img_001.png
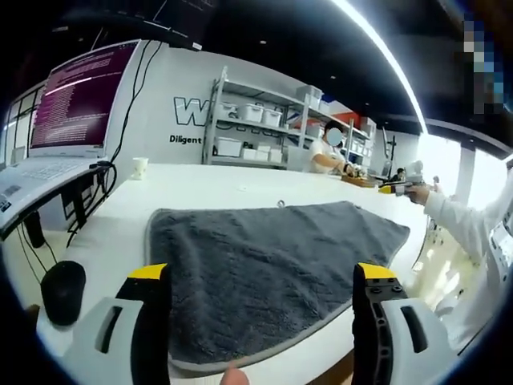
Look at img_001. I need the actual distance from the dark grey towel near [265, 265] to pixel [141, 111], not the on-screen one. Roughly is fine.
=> 277 cm
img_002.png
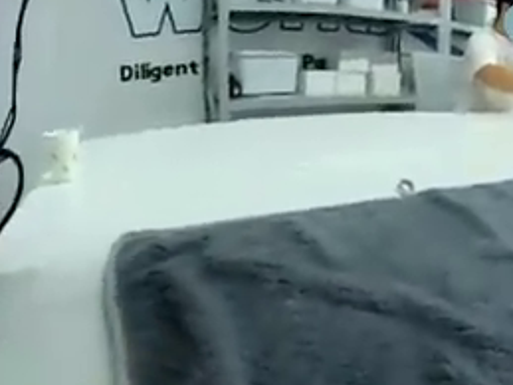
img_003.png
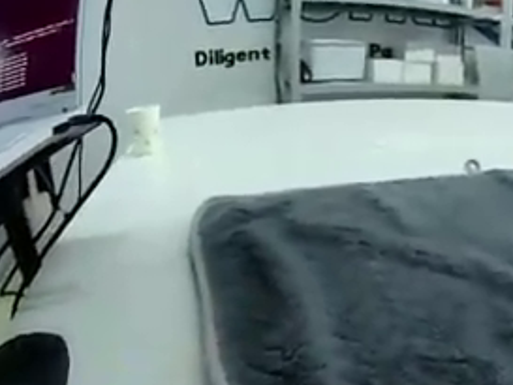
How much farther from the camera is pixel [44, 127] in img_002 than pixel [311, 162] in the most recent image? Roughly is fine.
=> 191 cm
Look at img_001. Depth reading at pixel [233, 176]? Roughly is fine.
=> 86 cm
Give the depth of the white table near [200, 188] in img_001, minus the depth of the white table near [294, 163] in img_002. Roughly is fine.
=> -13 cm
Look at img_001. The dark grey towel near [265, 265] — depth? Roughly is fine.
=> 23 cm
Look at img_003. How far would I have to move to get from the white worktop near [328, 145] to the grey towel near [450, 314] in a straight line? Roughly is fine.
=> 47 cm
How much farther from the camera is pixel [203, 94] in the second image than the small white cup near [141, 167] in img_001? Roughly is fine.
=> 228 cm
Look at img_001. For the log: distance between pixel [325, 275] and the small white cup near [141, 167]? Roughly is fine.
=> 68 cm
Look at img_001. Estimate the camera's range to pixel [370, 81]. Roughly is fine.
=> 243 cm
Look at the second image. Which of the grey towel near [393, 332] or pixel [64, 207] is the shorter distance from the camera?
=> The grey towel near [393, 332]
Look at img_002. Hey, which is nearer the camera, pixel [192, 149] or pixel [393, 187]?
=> Pixel [393, 187]
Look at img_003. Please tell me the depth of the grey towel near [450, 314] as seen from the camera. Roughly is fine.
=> 21 cm
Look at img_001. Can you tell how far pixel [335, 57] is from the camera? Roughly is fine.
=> 200 cm
